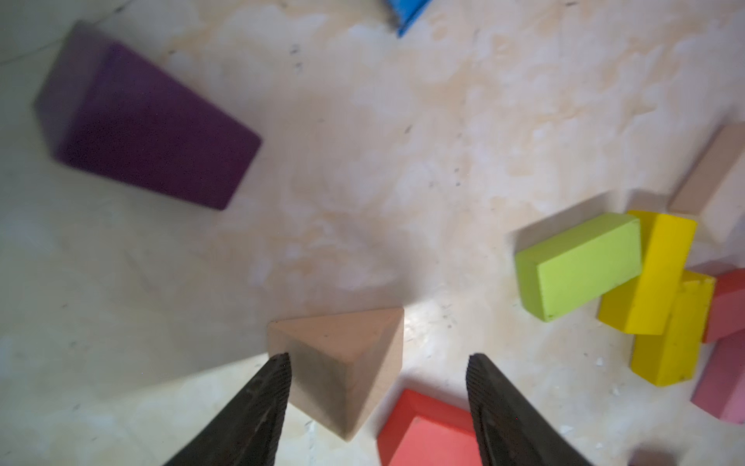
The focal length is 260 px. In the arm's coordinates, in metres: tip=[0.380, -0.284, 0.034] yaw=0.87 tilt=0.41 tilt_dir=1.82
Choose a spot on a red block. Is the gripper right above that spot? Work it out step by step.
Red block: pixel (428, 436)
Spot straight below the gripper: (375, 371)
Offset right in the image ≈ 0.026 m
Offset up in the image ≈ -0.041 m
Image right, in the arm's axes = (cos(yaw), sin(yaw)) = (cos(0.87), sin(0.87)) = (0.645, 0.764)
Image up, in the arm's axes = (-sin(yaw), cos(yaw)) = (-0.764, 0.645)
Move = offset right * image right + offset up * image up = 0.026 * (0.645, 0.764) + (-0.041) * (-0.764, 0.645) = (0.048, -0.007) m
New position = tip + move = (0.380, -0.284) + (0.048, -0.007) = (0.428, -0.291) m
Length of the move = sqrt(0.048^2 + (-0.007)^2) = 0.049 m
Lined up (within 0.02 m)? 0.049 >= 0.02, so no
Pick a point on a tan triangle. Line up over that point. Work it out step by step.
Tan triangle: pixel (342, 362)
Spot straight below the gripper: (375, 371)
Offset right in the image ≈ -0.012 m
Offset up in the image ≈ 0.012 m
Image right, in the arm's axes = (cos(yaw), sin(yaw)) = (cos(0.87), sin(0.87)) = (0.645, 0.764)
Image up, in the arm's axes = (-sin(yaw), cos(yaw)) = (-0.764, 0.645)
Move = offset right * image right + offset up * image up = -0.012 * (0.645, 0.764) + 0.012 * (-0.764, 0.645) = (-0.017, -0.001) m
New position = tip + move = (0.380, -0.284) + (-0.017, -0.001) = (0.363, -0.285) m
Length of the move = sqrt((-0.017)^2 + (-0.001)^2) = 0.017 m
Lined up already (within 0.02 m)? 0.017 < 0.02, so yes
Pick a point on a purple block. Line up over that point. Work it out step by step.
Purple block: pixel (148, 133)
Spot straight below the gripper: (375, 371)
Offset right in the image ≈ -0.060 m
Offset up in the image ≈ 0.076 m
Image right, in the arm's axes = (cos(yaw), sin(yaw)) = (cos(0.87), sin(0.87)) = (0.645, 0.764)
Image up, in the arm's axes = (-sin(yaw), cos(yaw)) = (-0.764, 0.645)
Move = offset right * image right + offset up * image up = -0.060 * (0.645, 0.764) + 0.076 * (-0.764, 0.645) = (-0.097, 0.003) m
New position = tip + move = (0.380, -0.284) + (-0.097, 0.003) = (0.283, -0.281) m
Length of the move = sqrt((-0.097)^2 + 0.003^2) = 0.097 m
Lined up already (within 0.02 m)? 0.097 >= 0.02, so no
